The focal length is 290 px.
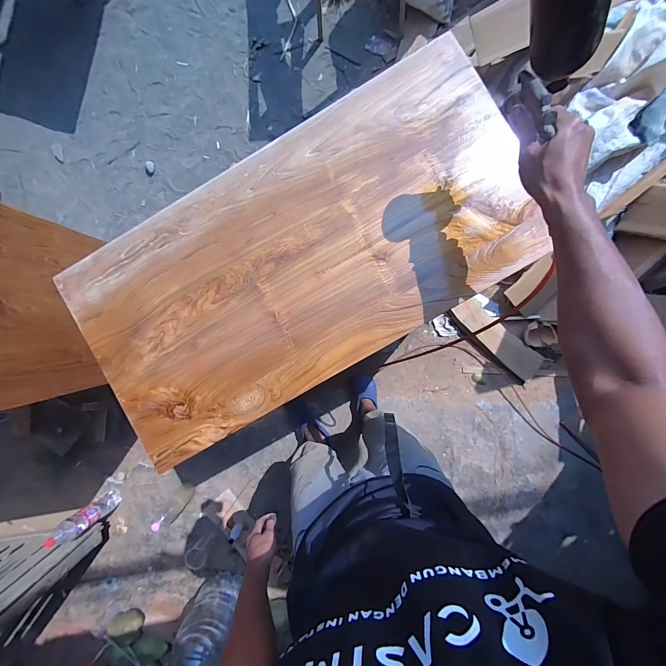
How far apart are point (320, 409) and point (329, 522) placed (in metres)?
0.917

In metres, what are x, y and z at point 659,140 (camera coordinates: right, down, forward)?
(1.122, -0.659, 1.012)

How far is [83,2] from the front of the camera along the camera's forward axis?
1358 millimetres

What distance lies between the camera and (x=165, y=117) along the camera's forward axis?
1.404 meters

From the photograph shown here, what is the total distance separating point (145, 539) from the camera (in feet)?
4.599

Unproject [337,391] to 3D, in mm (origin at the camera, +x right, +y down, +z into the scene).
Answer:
(20, 284, 1423)

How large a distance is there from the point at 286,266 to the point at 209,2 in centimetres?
166.3

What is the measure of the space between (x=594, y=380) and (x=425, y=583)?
28.3cm

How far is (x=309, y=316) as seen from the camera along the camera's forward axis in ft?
2.034

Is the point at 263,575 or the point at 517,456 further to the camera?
the point at 517,456

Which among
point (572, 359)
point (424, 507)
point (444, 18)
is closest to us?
point (572, 359)

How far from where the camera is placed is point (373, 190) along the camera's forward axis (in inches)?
24.02

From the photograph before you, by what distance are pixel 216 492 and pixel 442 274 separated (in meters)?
1.418

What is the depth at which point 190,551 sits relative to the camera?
1.297 meters

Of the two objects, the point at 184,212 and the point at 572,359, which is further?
the point at 184,212

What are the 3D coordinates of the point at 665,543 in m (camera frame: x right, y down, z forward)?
(0.217, 0.138, 0.193)

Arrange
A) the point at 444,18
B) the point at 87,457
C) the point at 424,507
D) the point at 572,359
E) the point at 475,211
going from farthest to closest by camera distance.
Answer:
the point at 87,457
the point at 444,18
the point at 475,211
the point at 424,507
the point at 572,359

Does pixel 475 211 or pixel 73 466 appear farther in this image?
pixel 73 466

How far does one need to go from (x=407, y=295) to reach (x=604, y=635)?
1.652ft

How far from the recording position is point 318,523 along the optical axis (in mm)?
493

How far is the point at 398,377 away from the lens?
141.9cm

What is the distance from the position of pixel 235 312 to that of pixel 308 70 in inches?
56.37

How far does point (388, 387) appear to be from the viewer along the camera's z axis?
4.624ft
